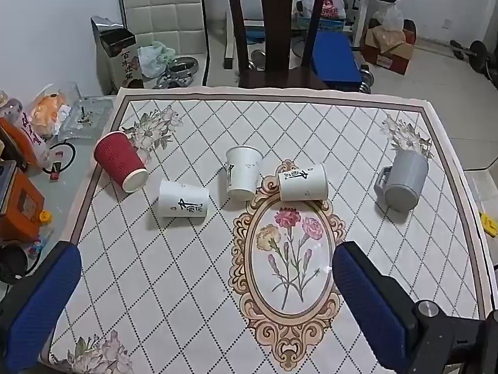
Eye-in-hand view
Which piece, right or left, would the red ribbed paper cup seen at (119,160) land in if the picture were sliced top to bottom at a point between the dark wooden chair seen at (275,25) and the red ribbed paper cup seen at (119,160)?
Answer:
left
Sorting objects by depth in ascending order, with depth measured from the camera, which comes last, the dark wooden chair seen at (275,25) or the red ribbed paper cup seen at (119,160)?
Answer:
the dark wooden chair
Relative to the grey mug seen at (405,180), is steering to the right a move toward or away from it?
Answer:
toward
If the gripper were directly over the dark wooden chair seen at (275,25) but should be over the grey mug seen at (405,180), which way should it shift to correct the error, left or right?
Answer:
right
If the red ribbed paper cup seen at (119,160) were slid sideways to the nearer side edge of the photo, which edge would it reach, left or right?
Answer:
left
